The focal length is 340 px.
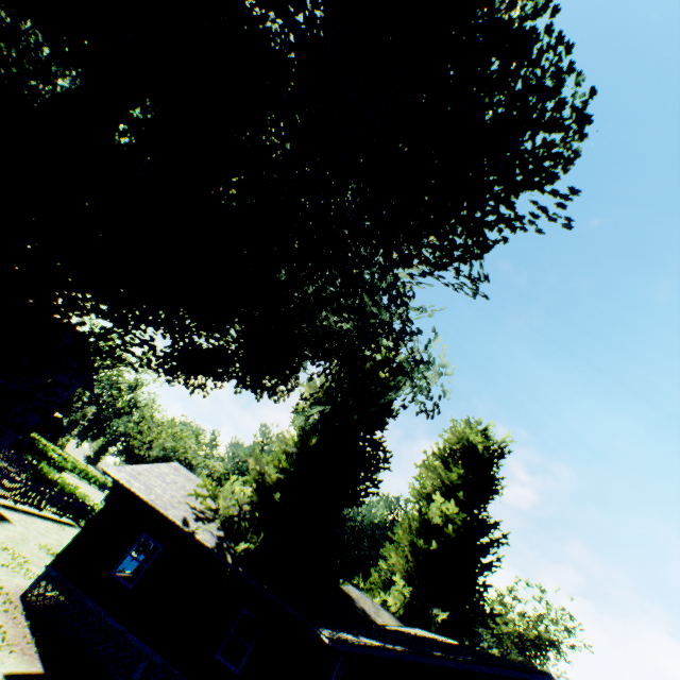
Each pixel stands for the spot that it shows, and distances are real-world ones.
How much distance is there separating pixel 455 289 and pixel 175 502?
1459 centimetres

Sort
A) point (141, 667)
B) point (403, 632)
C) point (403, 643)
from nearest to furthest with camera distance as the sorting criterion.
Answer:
point (403, 643)
point (141, 667)
point (403, 632)

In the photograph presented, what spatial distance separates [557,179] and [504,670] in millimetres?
14173

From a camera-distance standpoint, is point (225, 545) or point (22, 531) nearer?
point (225, 545)

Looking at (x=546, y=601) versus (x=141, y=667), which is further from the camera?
(x=546, y=601)

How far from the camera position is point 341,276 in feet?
34.6

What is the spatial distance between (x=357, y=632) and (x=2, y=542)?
53.9ft

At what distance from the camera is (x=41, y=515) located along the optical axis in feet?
79.2

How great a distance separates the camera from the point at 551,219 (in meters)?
11.5

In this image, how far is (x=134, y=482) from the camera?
46.6 feet

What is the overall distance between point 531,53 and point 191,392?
19006mm

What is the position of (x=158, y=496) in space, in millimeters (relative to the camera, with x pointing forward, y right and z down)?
(14359, -7651, 6619)

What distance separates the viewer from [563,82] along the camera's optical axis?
34.2 feet

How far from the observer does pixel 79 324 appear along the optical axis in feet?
13.4

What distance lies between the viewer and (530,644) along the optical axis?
4278 cm

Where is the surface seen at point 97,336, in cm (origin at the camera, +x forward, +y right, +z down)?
(420, -300, -5)

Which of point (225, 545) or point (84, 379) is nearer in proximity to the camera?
point (225, 545)

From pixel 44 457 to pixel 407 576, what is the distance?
168 ft

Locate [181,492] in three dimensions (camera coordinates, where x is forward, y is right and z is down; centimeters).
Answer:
(1627, -760, 729)

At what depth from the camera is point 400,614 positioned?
947 inches

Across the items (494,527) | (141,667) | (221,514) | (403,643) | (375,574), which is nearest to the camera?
(403,643)

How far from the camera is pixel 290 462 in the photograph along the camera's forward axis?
17.6 m

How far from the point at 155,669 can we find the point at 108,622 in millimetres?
2364
